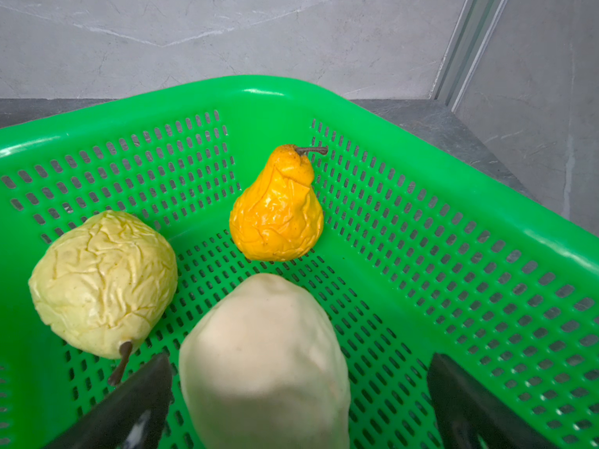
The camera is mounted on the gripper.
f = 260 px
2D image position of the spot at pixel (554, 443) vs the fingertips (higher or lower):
lower
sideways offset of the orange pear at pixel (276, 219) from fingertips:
2.0cm left
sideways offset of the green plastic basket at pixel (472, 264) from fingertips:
8.8cm right
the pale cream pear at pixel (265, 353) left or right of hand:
left
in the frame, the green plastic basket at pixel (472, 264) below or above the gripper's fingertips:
above
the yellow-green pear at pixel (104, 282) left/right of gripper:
left
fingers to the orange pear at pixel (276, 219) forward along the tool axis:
8.8cm
